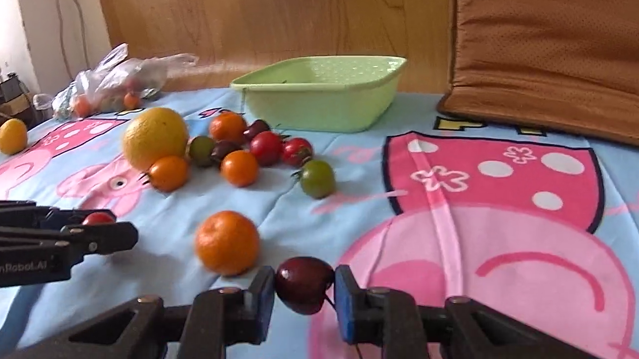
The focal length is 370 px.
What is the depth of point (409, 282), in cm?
18.2
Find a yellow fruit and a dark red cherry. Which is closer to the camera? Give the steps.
Yellow fruit: pixel (11, 136), depth ~ 49.4 cm
Dark red cherry: pixel (304, 283), depth ~ 13.3 cm
Depths: 13.3 < 49.4
Answer: dark red cherry
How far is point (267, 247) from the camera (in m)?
0.22
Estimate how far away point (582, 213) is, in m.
0.20
